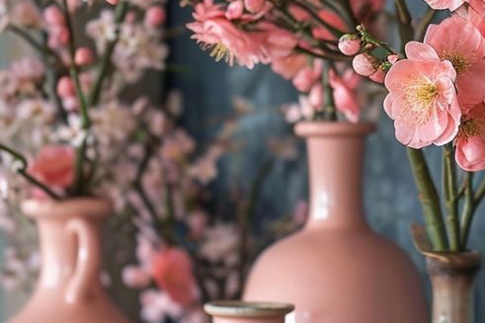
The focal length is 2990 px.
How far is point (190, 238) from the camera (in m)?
1.954
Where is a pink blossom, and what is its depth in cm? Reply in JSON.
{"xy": [422, 97], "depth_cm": 147.6}
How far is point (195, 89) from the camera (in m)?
2.006
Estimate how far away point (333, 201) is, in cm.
174.0
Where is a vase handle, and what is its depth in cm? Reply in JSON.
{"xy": [85, 262], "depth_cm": 178.6}
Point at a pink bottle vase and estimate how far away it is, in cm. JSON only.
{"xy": [345, 296], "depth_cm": 169.8}
